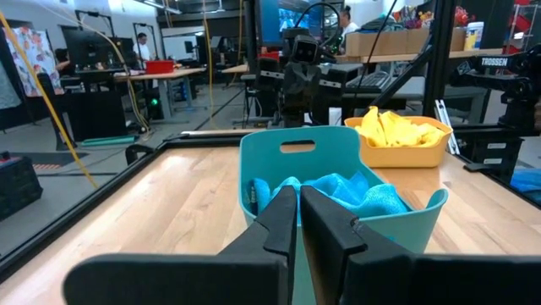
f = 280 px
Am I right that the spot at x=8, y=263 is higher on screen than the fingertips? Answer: No.
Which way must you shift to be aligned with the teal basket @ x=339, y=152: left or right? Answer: Right.
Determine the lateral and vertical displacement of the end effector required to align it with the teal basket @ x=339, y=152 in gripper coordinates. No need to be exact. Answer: Right 4 in, down 4 in.
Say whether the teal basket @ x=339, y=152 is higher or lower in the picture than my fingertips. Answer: Higher.
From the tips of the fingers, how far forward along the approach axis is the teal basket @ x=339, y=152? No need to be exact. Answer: ~13 in.
